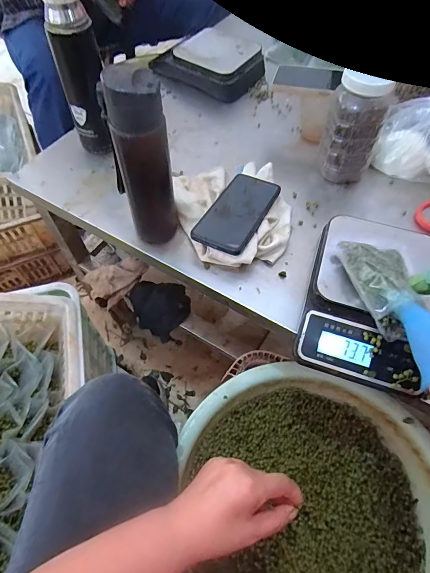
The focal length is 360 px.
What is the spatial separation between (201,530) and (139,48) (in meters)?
1.259

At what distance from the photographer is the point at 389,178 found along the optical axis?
0.609 metres

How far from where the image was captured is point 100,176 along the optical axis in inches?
24.64

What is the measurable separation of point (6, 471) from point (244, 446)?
0.362m

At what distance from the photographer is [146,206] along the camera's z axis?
489 mm

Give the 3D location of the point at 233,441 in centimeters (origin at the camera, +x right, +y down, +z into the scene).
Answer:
(2.8, 22.7, 52.9)

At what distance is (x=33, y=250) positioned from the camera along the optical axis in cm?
92.4

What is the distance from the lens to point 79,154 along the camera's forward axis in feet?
2.130

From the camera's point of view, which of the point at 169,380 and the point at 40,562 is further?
the point at 169,380

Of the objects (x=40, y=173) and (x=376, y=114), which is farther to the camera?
(x=40, y=173)

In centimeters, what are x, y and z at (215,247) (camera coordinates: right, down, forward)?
(0.1, -5.3, 49.5)

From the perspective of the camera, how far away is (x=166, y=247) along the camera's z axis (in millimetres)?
542

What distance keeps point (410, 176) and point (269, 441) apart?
0.483m

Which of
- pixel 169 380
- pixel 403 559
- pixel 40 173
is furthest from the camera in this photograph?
pixel 169 380

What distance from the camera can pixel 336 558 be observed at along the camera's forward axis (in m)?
0.476

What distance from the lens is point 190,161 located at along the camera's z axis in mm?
638

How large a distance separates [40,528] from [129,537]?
9.0 cm

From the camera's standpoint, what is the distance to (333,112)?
0.540 meters

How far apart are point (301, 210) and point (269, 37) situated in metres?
0.564

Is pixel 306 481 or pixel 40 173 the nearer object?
pixel 306 481

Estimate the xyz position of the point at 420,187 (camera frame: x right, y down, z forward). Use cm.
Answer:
(34.1, -16.4, 59.8)

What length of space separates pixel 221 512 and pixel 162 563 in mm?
61

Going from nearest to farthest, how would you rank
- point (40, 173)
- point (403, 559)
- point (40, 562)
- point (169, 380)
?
point (40, 562) → point (403, 559) → point (40, 173) → point (169, 380)
